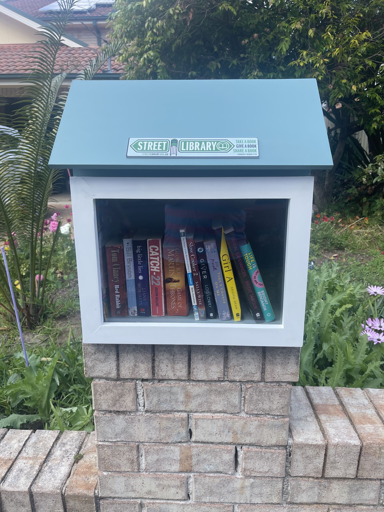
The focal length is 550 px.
- viewer distance to the white wooden frame: 4.0 ft
- depth of the row of books: 4.4 ft
- the street library box depth from viewpoint: 4.4 ft
- the dark red hardcover book seen at (243, 275) camera range: 4.4 ft
- the blue pitched roof seen at (192, 118) observed depth: 4.1 ft
- camera depth of the spot at (246, 390): 4.5 ft
- Euclidean the row of books seen at (186, 276)–the white wooden frame seen at (193, 190): 0.8 ft
